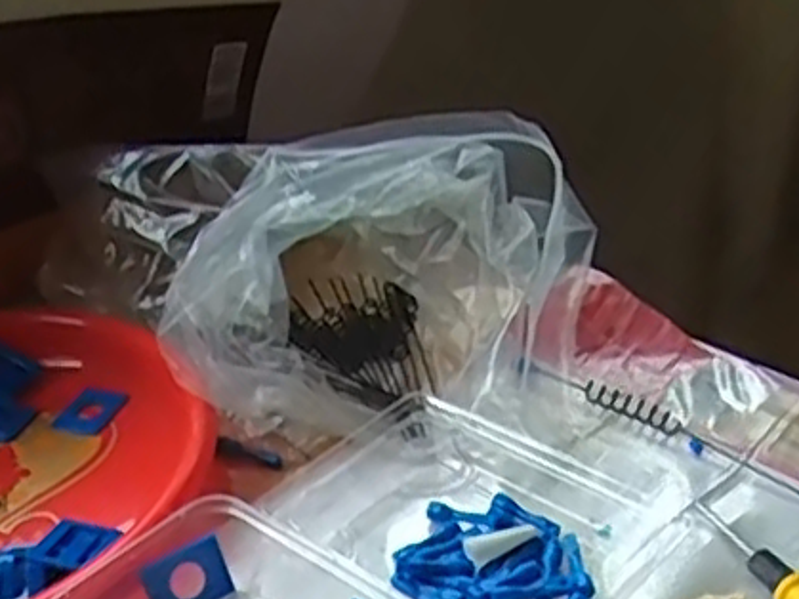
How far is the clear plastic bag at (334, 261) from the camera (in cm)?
65.9
